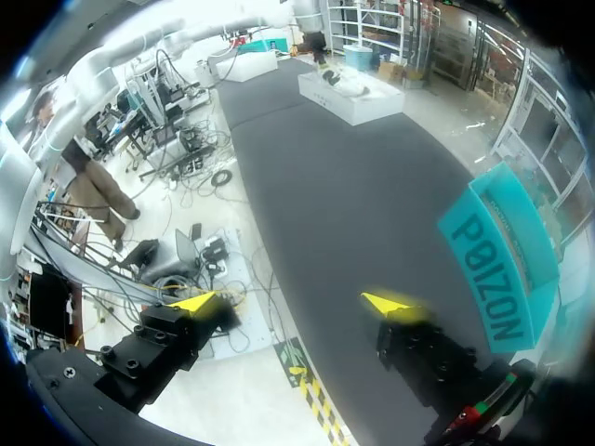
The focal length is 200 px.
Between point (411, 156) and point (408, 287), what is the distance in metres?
0.408

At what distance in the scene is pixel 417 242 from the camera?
15.00 inches

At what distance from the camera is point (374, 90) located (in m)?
0.625

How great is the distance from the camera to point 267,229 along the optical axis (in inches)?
17.77

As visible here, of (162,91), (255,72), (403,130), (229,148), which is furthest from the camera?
(162,91)

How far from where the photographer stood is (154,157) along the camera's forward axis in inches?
64.03

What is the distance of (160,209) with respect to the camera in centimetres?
159.2

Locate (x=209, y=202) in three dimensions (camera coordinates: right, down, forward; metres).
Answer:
(-0.675, -0.183, 1.522)

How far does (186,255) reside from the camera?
3.423ft

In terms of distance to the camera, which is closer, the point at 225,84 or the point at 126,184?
the point at 225,84

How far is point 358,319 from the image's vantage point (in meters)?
0.328

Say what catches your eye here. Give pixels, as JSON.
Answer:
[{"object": "white shoebox", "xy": [351, 95]}, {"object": "teal box", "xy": [497, 259]}]

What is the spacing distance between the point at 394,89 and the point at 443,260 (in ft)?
2.231

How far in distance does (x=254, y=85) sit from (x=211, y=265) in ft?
3.662

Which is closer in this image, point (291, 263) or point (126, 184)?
point (291, 263)

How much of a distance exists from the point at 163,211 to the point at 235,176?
78.9 centimetres

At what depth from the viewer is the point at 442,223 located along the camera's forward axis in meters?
0.372

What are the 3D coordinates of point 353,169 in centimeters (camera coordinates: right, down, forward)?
(17.1, -15.0, 50.4)
